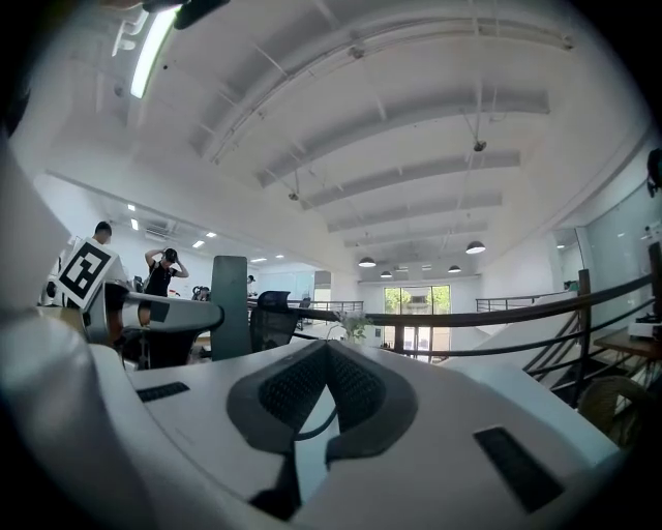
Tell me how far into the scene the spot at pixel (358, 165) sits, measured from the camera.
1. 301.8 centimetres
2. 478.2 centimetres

1

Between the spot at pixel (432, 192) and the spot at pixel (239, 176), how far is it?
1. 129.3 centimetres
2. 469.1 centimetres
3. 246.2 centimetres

2

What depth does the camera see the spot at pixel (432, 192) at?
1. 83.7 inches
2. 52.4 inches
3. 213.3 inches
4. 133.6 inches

4

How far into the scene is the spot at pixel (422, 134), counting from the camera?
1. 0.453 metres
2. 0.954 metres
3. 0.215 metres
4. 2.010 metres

4

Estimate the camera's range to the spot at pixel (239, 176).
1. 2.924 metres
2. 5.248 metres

1

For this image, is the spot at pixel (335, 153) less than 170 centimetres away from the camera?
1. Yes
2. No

2

